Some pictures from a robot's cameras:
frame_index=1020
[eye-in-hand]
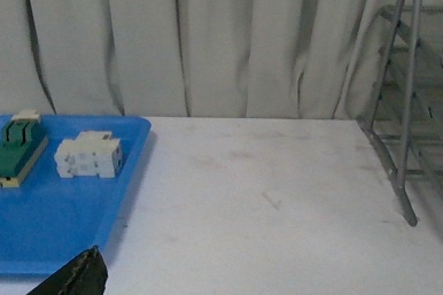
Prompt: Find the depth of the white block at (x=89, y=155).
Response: That's 57.9 cm.

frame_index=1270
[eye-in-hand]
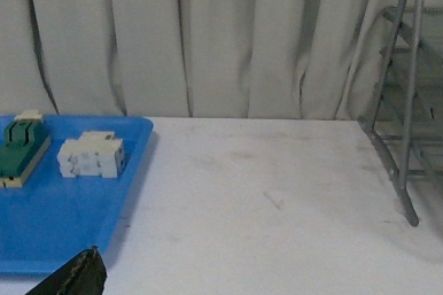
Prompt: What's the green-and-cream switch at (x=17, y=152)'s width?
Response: Around 5.6 cm, I'd say.

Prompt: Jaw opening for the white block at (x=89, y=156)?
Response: Around 8.4 cm, I'd say.

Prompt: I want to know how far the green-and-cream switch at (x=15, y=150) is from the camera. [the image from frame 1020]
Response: 60.0 cm.

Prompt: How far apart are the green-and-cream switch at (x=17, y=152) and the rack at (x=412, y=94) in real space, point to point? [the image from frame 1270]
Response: They're about 50.2 cm apart.

